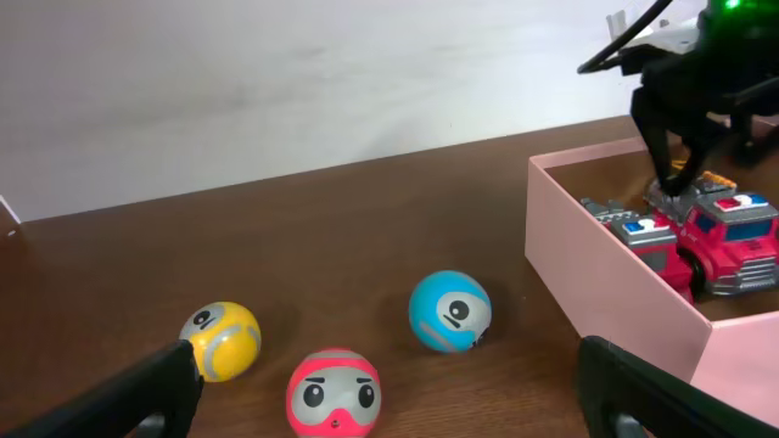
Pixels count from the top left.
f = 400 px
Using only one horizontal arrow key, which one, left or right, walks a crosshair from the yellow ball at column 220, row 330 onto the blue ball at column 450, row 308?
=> right
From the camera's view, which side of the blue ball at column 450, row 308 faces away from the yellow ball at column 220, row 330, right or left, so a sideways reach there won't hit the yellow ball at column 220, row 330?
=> right
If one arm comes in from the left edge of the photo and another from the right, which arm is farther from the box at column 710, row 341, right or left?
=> left
